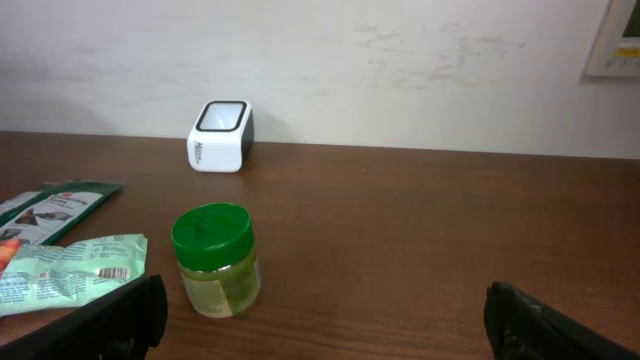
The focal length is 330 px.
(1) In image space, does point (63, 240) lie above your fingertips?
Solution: Yes.
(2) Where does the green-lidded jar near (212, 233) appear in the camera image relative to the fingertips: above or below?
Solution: Above.
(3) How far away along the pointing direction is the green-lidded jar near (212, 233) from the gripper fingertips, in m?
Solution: 0.147 m.
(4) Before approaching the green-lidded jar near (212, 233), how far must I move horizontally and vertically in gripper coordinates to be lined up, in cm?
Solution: Left by 8.5 cm, down by 7.7 cm.
